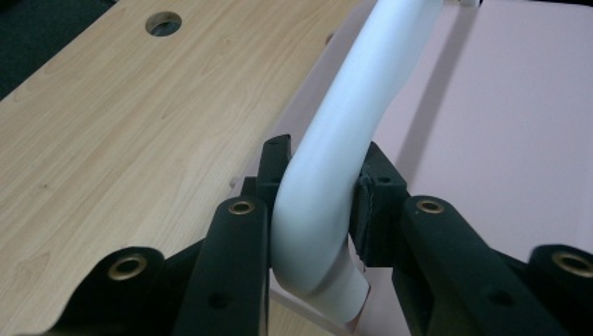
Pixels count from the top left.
### Give me the range from the camera to the spot at (344,105).
About 9.3 cm from the camera.

### For the spot at (183,46) and the spot at (536,310), which is farther from the camera?
The spot at (183,46) is the farther one.

### How far away does the spot at (235,58) sit from the point where this was shot?
That's 39.1 cm.

### How far from the camera would you say the spot at (79,280) is?
Depth: 27.7 cm.

